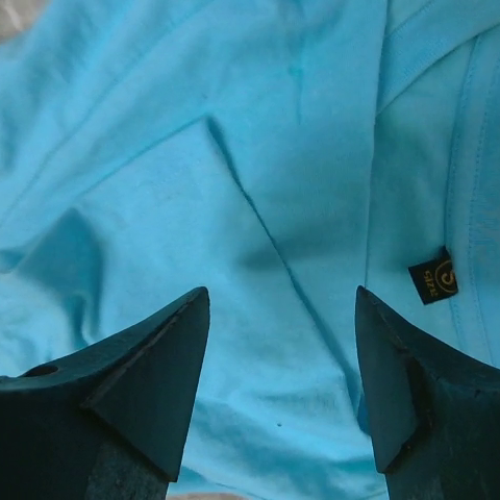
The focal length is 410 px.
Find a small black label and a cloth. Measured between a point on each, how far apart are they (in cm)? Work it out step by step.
Small black label: pixel (433, 276), depth ~ 15.6 cm
Cloth: pixel (271, 153), depth ~ 15.1 cm
Gap across the image ~ 7.7 cm
Depth gap = 15.6 - 15.1 = 0.5 cm
Straight-line distance = sqrt(gap across the image**2 + depth gap**2) = sqrt(7.7**2 + 0.5**2) = 7.7 cm
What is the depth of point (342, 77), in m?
0.136
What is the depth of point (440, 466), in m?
0.064
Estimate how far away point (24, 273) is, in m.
0.183
